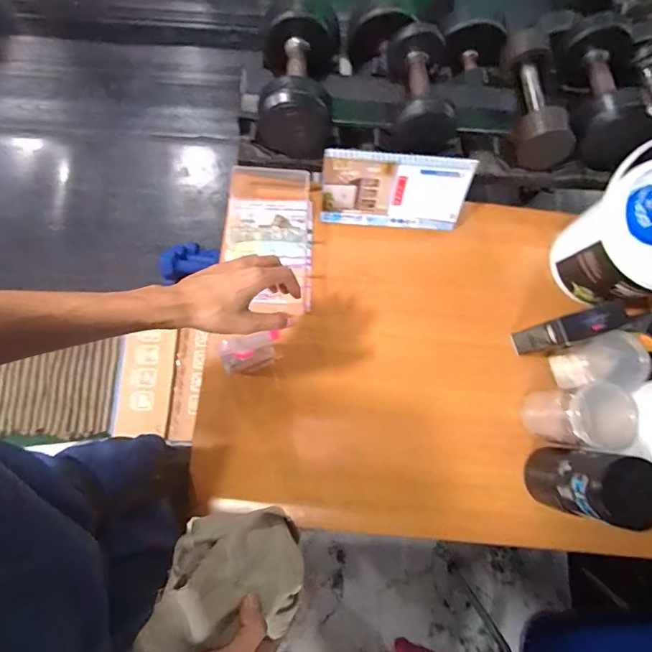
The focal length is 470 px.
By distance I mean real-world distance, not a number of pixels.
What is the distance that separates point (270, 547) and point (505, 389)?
0.536 m

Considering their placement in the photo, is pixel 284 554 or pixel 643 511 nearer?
pixel 284 554

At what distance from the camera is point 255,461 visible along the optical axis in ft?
2.523

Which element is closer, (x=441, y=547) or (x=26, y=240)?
(x=441, y=547)

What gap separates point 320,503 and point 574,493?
1.233ft

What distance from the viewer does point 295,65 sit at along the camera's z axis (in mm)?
850

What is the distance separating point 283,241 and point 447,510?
543 millimetres

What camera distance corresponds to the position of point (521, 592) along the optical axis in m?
1.624

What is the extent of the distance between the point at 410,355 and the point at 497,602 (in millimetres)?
1273

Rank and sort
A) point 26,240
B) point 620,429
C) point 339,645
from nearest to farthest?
point 620,429 < point 339,645 < point 26,240

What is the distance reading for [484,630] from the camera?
1545mm

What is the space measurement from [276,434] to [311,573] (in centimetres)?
99.1

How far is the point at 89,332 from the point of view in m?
0.464

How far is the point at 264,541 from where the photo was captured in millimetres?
457

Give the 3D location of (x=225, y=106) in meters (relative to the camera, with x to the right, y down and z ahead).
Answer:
(-0.402, -0.881, 1.874)

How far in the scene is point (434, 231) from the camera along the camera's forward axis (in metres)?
0.878

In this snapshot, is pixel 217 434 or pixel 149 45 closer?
pixel 217 434

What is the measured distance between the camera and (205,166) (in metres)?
1.816

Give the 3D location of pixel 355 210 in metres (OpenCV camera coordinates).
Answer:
(0.054, -0.209, 0.845)

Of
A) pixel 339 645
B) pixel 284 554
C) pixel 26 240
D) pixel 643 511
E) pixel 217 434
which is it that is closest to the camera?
pixel 284 554

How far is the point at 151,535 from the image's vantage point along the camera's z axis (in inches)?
20.54

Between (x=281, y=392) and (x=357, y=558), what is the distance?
1011 mm

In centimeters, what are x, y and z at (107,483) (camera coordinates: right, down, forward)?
(-23.1, 16.7, 49.4)
